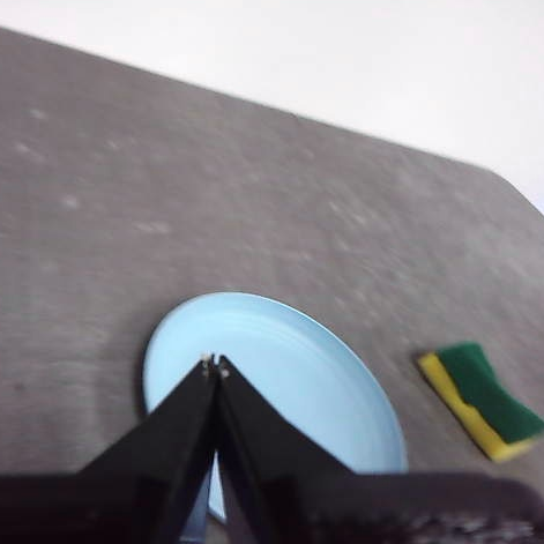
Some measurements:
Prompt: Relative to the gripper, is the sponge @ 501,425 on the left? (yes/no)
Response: no

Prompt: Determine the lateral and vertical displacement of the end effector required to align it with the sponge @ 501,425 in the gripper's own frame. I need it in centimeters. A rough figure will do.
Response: Go 24cm right and 21cm down.

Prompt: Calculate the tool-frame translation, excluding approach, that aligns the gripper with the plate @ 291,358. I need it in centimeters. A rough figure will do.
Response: Go 6cm right and 15cm down.

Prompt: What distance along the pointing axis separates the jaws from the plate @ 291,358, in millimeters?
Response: I'd say 269mm.

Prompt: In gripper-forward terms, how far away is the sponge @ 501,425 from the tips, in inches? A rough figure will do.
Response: Around 10in forward.

